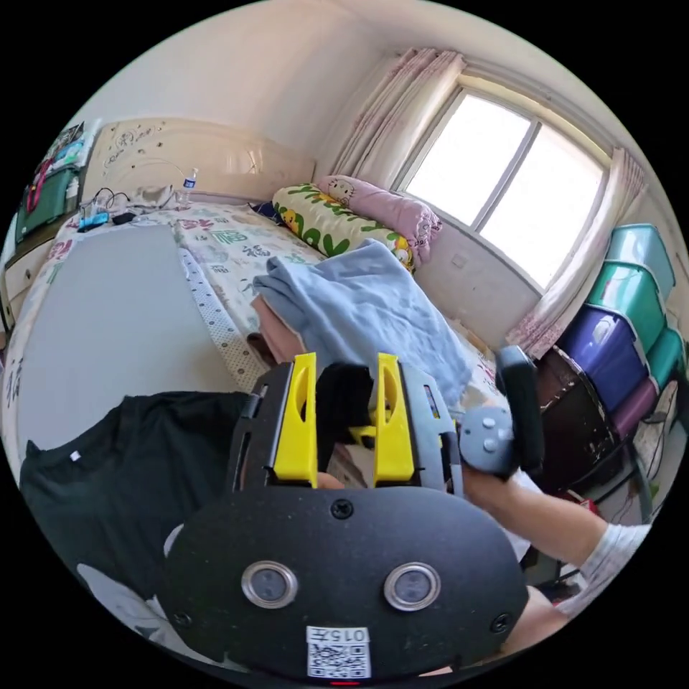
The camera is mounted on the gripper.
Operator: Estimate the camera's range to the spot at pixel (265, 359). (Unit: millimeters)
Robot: approx. 371 mm
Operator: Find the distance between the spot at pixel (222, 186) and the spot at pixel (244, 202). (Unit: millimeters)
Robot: approx. 278 mm
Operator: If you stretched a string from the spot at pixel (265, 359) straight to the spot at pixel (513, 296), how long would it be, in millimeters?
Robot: approx. 1701 mm
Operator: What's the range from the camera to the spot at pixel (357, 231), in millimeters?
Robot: approx. 999 mm
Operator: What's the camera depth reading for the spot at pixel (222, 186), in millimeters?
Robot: approx. 1177 mm
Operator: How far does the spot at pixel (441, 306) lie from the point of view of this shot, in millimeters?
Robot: approx. 1515 mm
